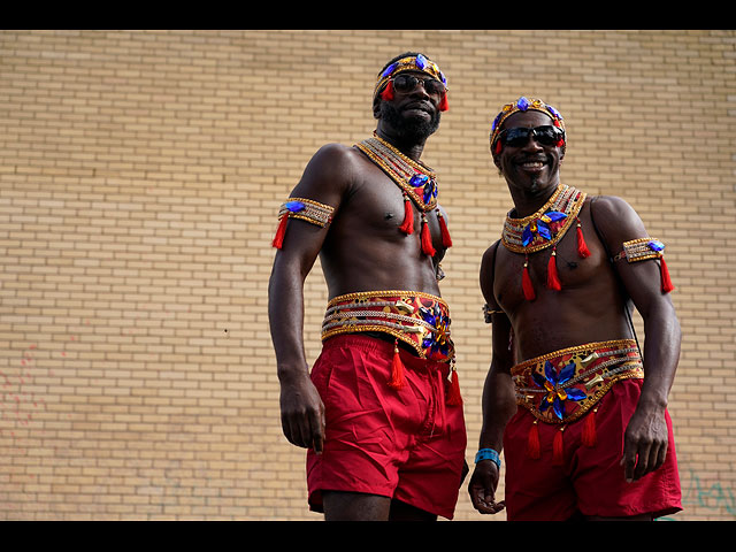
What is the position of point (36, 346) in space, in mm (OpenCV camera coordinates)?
(-2757, 588, 7863)

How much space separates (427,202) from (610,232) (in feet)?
2.55

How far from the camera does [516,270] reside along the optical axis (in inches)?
164

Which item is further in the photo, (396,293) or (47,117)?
(47,117)

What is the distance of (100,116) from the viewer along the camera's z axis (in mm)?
8375

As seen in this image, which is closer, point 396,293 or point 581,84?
point 396,293

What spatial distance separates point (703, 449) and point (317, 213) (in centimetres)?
553

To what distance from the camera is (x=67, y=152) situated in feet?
27.3

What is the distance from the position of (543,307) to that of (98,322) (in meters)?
4.95

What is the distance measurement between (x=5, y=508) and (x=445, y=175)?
4629mm

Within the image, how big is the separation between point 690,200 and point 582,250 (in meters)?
5.05

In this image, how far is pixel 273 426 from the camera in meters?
7.84

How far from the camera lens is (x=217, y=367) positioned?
26.0ft

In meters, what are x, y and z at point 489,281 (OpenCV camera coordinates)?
(0.57, 0.02, 4.43)

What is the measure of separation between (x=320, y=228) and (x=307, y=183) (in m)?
0.21

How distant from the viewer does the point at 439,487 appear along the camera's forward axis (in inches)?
149

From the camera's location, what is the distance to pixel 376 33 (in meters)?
8.80

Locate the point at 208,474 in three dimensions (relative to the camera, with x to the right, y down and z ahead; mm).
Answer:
(-1301, 1621, 7730)

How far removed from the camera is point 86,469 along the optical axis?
7684 millimetres

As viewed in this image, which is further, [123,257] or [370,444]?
[123,257]

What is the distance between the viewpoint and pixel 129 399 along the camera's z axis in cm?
781
